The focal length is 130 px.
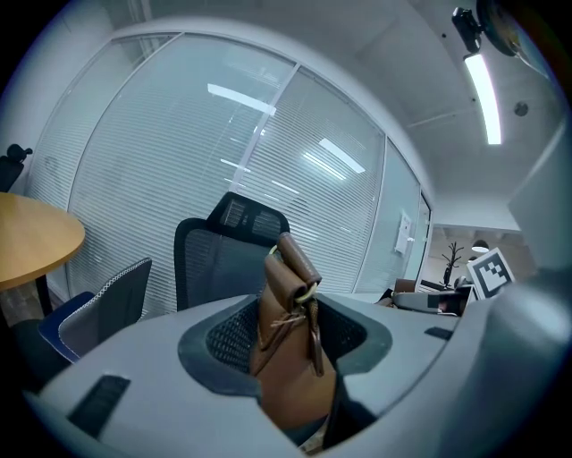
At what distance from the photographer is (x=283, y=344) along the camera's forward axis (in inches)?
2.84

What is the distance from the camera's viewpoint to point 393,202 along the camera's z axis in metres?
1.179

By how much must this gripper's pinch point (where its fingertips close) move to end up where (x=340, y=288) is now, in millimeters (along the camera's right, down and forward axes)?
(419, 416, 853)

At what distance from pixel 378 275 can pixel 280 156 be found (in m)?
1.386

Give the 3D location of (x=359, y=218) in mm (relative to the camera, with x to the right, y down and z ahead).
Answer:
(575, -78, 980)

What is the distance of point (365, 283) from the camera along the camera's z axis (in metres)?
1.084

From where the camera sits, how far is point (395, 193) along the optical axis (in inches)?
46.81

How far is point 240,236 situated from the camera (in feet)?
1.786

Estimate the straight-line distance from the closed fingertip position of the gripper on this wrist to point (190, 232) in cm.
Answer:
47.2

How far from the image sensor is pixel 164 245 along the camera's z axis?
530 mm

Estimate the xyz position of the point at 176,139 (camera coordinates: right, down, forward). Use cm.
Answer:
(-56.3, -45.6, 50.3)

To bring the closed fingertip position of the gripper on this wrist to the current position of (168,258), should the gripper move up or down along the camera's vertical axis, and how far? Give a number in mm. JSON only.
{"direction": "down", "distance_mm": 93}

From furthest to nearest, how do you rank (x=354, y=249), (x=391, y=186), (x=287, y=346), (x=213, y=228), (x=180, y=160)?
(x=391, y=186)
(x=354, y=249)
(x=180, y=160)
(x=213, y=228)
(x=287, y=346)

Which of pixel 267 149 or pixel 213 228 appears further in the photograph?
pixel 267 149

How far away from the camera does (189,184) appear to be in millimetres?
560

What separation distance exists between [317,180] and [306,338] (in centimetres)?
85.1

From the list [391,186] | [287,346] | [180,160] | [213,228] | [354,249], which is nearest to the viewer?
[287,346]

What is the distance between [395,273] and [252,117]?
2043 millimetres

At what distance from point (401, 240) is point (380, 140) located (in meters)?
1.142

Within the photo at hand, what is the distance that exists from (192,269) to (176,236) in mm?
130

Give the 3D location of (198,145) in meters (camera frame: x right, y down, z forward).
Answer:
(-0.445, -0.425, 0.553)

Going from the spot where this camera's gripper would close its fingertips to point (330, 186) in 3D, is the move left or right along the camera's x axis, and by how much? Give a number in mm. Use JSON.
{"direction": "right", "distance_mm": 284}

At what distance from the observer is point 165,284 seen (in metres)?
0.532

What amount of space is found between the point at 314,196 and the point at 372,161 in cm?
75.4

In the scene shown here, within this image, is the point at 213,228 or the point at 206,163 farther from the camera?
the point at 206,163

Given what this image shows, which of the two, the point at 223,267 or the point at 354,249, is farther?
the point at 354,249

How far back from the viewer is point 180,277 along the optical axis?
0.377m
